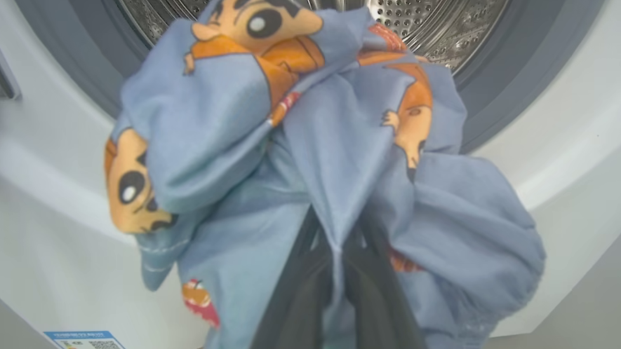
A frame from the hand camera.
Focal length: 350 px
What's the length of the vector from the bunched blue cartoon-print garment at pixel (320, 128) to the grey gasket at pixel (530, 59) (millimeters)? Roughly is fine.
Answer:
197 millimeters
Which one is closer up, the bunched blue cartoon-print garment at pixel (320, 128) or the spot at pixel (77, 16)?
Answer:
the bunched blue cartoon-print garment at pixel (320, 128)
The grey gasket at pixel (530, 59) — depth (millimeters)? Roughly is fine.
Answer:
208 millimeters
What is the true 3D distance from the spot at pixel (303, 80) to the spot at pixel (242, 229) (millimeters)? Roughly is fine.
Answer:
43 millimeters
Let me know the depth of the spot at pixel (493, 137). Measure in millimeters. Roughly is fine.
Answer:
249 millimeters
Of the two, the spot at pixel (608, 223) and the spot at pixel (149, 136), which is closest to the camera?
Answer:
the spot at pixel (149, 136)
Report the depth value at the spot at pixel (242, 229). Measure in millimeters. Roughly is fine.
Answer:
95 millimeters
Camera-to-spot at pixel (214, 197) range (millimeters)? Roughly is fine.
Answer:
93 millimeters
